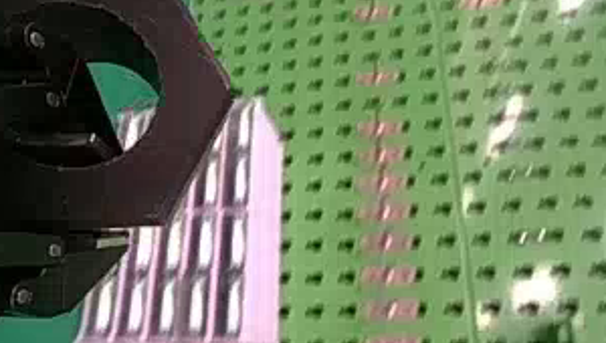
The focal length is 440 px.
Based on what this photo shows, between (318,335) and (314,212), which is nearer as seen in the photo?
(318,335)

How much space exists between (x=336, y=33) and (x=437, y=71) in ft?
0.675

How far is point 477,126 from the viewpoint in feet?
2.320

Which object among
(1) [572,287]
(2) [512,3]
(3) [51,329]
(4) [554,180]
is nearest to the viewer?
(3) [51,329]

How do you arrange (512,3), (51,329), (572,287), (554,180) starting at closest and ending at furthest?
(51,329)
(572,287)
(554,180)
(512,3)

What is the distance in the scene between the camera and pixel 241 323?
1.625 ft

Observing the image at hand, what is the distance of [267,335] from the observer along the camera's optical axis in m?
0.577

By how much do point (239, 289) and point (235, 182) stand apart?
13.8 cm

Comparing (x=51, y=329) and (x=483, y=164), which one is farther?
(x=483, y=164)

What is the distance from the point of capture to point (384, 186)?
69.5 centimetres

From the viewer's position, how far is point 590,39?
0.732 m

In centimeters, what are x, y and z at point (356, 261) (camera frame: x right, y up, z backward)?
(8.1, -13.6, -65.5)

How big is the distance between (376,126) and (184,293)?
41.3 centimetres

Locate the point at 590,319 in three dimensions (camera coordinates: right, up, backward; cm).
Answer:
(38.2, -19.7, -56.3)

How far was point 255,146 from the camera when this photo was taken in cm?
60.4

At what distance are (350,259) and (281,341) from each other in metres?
0.158

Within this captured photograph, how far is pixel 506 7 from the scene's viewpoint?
0.790 m

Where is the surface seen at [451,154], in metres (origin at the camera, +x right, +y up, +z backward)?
(0.237, 0.027, -0.696)

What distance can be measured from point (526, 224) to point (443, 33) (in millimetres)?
373

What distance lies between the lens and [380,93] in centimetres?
76.6

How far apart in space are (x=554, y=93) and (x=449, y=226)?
0.286 meters

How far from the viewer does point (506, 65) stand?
743 mm

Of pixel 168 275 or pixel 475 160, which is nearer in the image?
pixel 168 275
